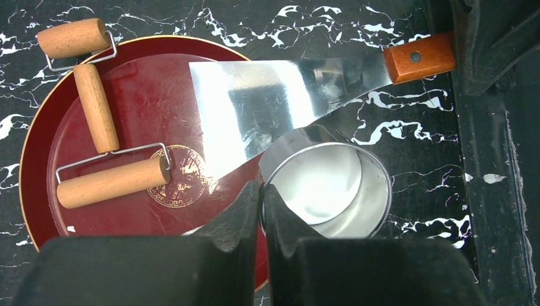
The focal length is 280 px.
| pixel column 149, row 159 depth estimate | 28.6 cm |
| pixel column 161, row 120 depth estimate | 31.1 cm |
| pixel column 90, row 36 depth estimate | 26.7 cm |
